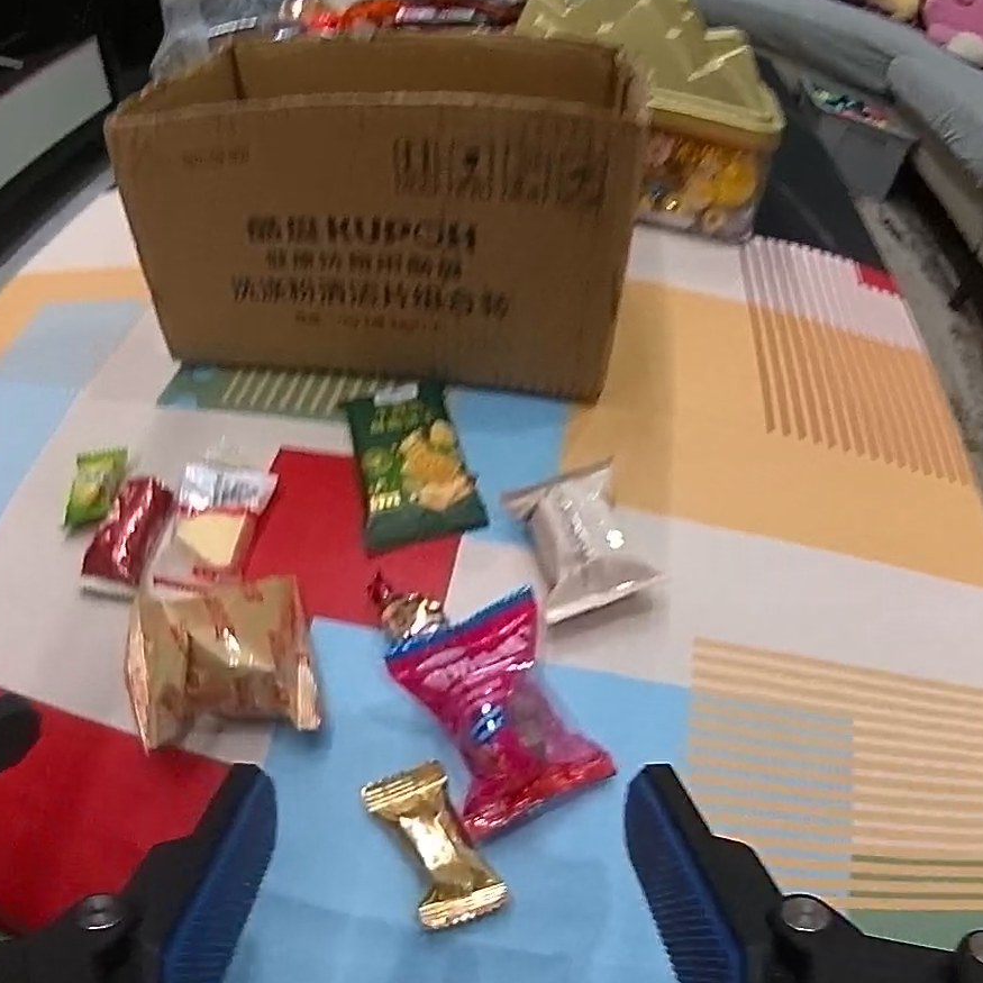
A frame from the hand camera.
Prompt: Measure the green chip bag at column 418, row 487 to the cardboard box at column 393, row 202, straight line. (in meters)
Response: About 0.123 meters apart.

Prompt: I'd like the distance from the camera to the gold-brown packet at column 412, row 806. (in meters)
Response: About 0.227 meters from the camera.

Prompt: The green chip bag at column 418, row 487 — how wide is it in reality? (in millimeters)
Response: About 45 millimeters, judging by the image.

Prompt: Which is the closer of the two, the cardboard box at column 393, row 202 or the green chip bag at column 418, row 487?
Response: The cardboard box, I think.

